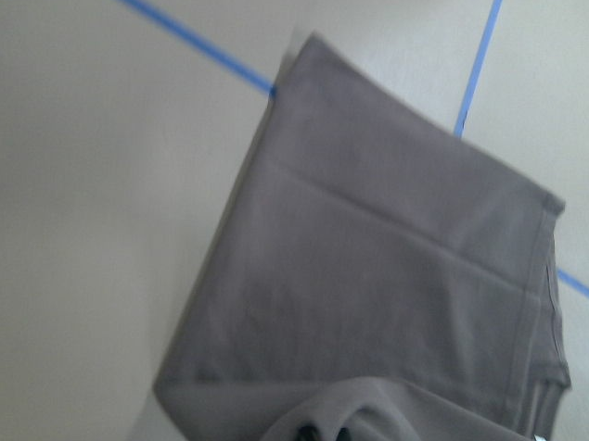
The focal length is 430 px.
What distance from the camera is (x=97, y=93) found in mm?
288

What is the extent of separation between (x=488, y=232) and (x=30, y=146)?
383 mm

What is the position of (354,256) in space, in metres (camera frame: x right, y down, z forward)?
(0.049, 0.029, 0.352)

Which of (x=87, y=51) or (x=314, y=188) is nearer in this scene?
(x=87, y=51)

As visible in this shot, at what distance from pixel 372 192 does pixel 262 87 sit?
0.125 metres

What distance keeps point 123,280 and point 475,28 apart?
0.408 metres

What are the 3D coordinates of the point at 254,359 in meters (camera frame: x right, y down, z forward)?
(-0.029, 0.099, 0.309)

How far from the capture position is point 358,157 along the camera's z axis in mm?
364

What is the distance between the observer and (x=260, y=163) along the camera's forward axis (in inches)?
12.87

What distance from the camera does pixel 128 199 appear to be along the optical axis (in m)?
0.288

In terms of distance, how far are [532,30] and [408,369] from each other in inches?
15.43

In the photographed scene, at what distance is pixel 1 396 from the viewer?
248 mm

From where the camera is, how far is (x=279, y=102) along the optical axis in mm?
339

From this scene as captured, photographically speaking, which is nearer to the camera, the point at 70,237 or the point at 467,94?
the point at 70,237

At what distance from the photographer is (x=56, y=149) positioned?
0.274 meters

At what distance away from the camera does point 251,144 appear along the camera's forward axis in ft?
1.071

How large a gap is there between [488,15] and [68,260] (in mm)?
454

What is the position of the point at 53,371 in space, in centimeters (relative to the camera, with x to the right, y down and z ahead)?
(-14.5, 9.1, 25.9)

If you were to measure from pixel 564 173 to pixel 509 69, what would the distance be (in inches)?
5.05

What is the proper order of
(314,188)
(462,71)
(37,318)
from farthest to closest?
1. (462,71)
2. (314,188)
3. (37,318)

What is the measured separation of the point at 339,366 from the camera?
0.335 meters

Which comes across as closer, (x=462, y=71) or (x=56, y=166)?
(x=56, y=166)

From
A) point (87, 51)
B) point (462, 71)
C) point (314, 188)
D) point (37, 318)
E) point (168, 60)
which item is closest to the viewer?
point (37, 318)
